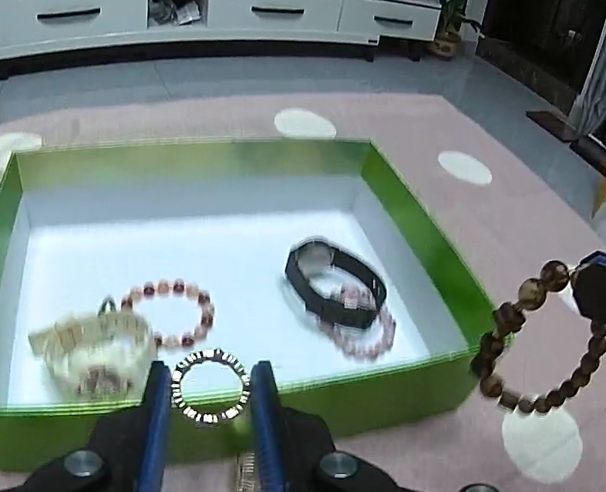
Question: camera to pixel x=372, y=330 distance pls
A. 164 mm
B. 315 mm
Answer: B

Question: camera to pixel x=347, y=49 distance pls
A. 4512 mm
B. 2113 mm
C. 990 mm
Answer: B

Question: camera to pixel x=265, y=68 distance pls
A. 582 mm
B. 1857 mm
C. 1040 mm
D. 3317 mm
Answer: B

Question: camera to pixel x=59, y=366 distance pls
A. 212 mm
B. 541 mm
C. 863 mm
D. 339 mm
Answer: A

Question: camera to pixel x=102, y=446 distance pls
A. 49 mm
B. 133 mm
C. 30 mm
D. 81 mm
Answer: D

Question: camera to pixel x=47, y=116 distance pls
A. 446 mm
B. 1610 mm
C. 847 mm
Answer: A

